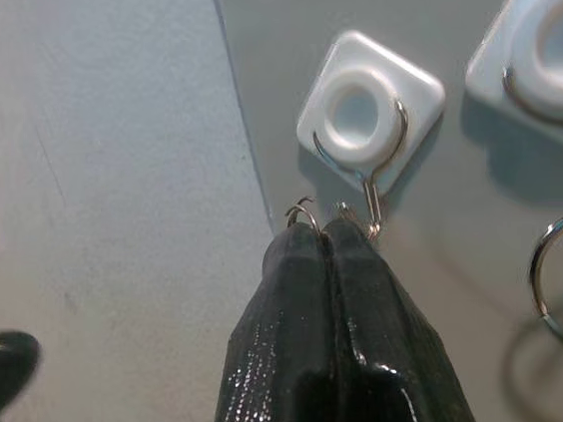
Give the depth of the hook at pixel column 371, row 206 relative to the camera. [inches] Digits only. 4.7
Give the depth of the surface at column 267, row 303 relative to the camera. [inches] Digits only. 2.6
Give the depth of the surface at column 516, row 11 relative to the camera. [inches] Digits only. 3.2
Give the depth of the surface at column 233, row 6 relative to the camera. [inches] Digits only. 5.6
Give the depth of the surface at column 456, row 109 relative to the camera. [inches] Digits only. 3.8
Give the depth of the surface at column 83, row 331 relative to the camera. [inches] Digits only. 12.0
